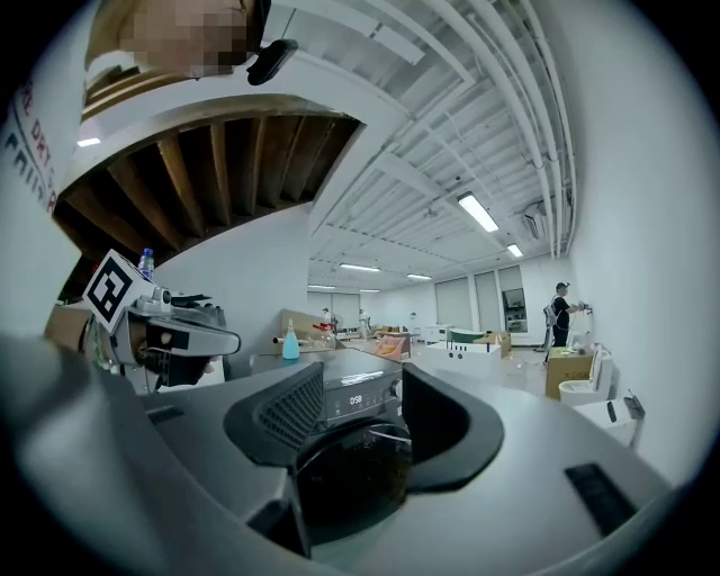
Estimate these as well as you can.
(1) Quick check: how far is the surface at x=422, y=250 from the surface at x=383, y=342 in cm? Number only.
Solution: 237
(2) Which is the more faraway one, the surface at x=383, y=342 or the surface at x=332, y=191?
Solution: surface at x=383, y=342
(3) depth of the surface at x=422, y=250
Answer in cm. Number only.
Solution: 397
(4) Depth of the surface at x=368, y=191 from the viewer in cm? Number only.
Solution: 206
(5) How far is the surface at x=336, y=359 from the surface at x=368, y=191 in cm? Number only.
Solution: 202
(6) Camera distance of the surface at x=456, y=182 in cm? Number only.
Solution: 177
